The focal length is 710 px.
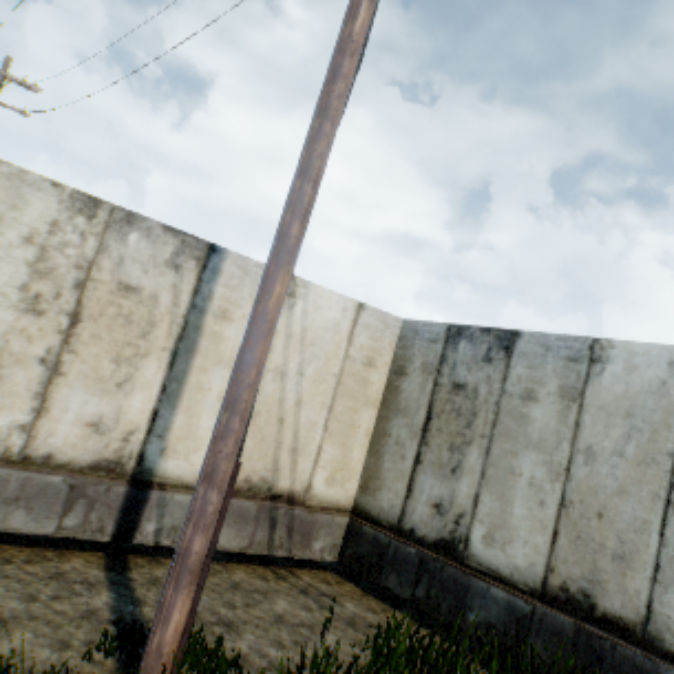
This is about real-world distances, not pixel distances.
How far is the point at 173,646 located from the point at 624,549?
445cm

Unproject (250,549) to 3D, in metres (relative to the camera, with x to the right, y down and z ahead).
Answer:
(-1.06, 2.73, 9.67)

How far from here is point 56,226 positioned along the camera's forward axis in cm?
799

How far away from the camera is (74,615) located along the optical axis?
21.7 ft

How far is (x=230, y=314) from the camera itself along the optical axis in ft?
30.3

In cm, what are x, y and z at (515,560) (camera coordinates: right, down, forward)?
(207, 252, 809)

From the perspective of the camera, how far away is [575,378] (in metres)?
8.05

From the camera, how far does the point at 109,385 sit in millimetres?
8480

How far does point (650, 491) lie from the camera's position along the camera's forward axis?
699cm

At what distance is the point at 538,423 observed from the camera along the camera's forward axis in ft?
27.3

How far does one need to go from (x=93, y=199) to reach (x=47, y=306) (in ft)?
4.14

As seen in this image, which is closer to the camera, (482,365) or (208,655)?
(208,655)

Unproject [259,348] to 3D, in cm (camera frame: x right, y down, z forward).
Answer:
(-53, 7, 526)

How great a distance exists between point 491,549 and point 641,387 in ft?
8.64

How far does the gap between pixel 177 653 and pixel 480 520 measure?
14.6 ft

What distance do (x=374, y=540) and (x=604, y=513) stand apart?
360 cm

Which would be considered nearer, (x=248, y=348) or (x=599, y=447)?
(x=248, y=348)

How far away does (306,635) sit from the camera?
754 cm

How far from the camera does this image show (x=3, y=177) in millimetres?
7661

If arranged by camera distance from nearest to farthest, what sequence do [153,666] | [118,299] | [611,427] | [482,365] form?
[153,666] → [611,427] → [118,299] → [482,365]

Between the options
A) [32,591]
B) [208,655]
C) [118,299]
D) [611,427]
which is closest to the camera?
[208,655]

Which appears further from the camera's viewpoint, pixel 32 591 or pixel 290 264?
pixel 32 591

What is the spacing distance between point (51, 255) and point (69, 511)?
2.81 metres
